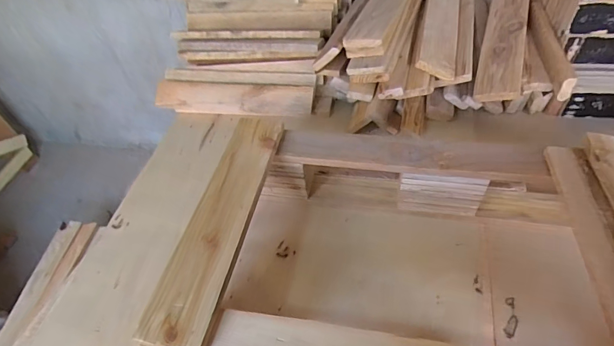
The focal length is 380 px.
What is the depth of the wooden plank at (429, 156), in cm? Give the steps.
Endpoints: (280, 146), (546, 165)
Physical size ≈ 39.1 cm
Apparent size = √((546 - 280)² + (165 - 146)²) = 267 px
Depth = focal length × physical size / apparent size = 380 × 39.1 / 267 = 55.6 cm
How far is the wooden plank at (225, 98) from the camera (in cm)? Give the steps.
Endpoints: (155, 95), (313, 102)
Physical size ≈ 34.3 cm
Apparent size = √((313 - 155)² + (102 - 95)²) = 158 px
Depth = focal length × physical size / apparent size = 380 × 34.3 / 158 = 82.5 cm
